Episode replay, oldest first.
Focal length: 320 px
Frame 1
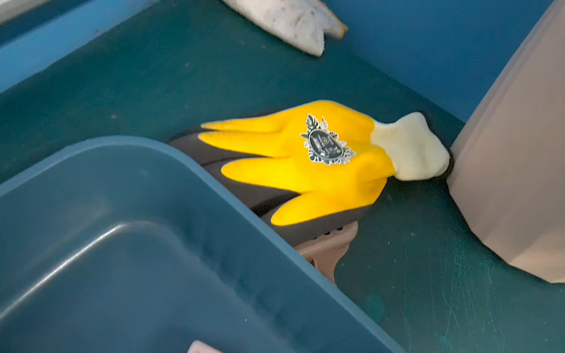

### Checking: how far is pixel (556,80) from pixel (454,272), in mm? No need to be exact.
~124 mm.

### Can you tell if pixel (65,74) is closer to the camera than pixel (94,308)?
No.

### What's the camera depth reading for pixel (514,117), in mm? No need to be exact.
~251 mm.

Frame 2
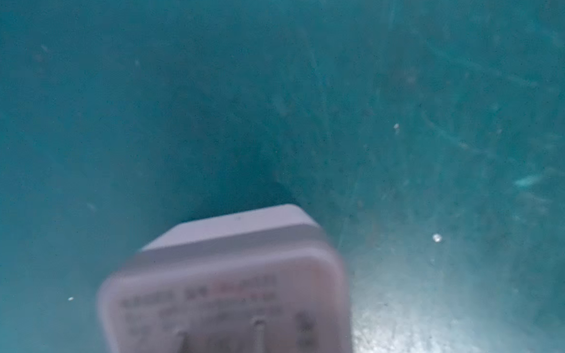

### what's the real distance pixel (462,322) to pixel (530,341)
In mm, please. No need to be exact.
~20 mm.

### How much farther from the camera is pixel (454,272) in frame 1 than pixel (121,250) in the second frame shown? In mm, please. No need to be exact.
163 mm.

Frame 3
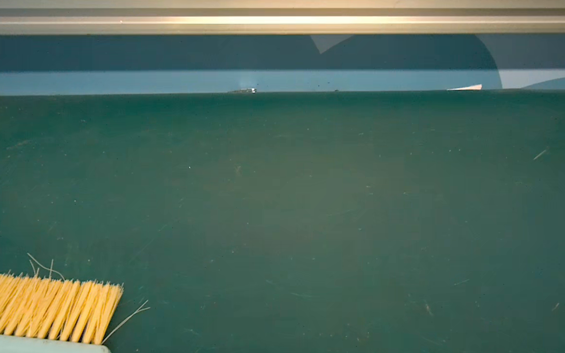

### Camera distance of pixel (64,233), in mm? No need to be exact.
~204 mm.

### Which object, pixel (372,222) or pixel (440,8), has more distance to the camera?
Pixel (440,8).

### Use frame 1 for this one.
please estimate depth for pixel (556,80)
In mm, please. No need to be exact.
~224 mm.

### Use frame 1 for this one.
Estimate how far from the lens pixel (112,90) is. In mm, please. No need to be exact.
~270 mm.

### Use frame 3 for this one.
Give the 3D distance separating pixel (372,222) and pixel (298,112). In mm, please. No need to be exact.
~143 mm.

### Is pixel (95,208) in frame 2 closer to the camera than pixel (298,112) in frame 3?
Yes.

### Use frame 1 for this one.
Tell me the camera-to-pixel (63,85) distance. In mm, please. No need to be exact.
~260 mm.

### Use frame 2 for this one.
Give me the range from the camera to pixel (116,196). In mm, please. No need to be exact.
~86 mm.

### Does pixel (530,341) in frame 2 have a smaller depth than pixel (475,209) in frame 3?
Yes.

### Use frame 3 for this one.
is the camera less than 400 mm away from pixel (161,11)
Yes.

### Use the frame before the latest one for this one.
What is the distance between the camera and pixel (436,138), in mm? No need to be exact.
~88 mm.

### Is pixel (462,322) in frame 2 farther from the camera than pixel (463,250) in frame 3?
No.

